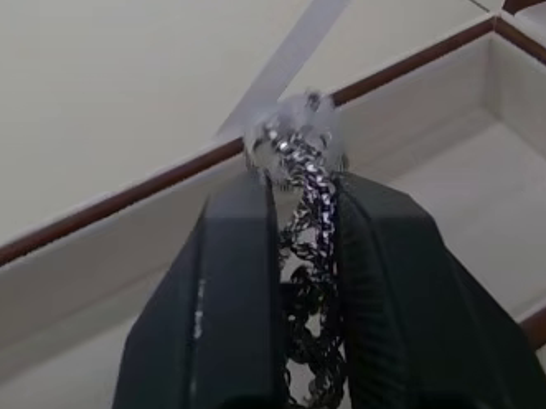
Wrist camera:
Checking the surface at x=507, y=324 against the surface at x=418, y=180, the one with less depth is the surface at x=507, y=324.
Measured from the camera, the surface at x=431, y=238 is 8.0cm away.
The estimated depth of the surface at x=408, y=129 from the camera is 16.6cm.
The depth of the surface at x=337, y=385 is 8.4cm.
The z-distance from the camera to the surface at x=96, y=202 is 12.7cm.
The estimated depth of the surface at x=406, y=114 from the camera is 16.1cm.
